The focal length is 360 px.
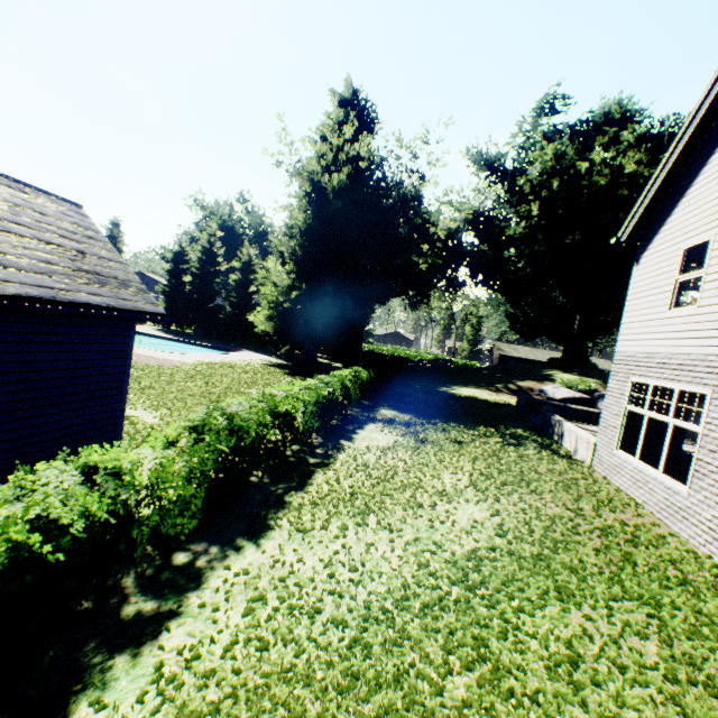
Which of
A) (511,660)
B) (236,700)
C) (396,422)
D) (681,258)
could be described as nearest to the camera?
(236,700)

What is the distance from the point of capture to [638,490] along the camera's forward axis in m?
8.34

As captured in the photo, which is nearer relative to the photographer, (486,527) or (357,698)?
(357,698)

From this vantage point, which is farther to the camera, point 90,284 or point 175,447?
point 90,284

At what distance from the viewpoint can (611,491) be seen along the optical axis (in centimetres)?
869

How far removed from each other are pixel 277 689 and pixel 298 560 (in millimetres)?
1931

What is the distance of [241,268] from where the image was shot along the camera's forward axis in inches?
1735

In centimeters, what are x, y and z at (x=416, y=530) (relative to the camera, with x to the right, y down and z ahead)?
(103, 305, 640)

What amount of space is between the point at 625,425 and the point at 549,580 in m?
6.55

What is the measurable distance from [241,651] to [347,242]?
94.0 feet

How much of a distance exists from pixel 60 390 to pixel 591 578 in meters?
9.45

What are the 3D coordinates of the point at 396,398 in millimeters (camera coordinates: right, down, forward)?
(2398, 2541, 22906)

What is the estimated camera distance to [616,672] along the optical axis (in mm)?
3691

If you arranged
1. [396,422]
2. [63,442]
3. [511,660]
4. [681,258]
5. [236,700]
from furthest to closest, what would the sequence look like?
[396,422]
[681,258]
[63,442]
[511,660]
[236,700]

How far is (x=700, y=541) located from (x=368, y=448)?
7.59m

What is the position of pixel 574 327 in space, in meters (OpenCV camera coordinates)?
(24.51, -3.63, 40.75)

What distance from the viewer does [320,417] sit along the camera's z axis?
42.2ft

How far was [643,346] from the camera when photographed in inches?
363

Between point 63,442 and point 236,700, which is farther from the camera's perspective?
point 63,442

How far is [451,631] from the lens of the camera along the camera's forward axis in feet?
13.2

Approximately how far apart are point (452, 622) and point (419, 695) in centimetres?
100

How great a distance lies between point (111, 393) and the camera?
7871 millimetres

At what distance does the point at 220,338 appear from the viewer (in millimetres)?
48156
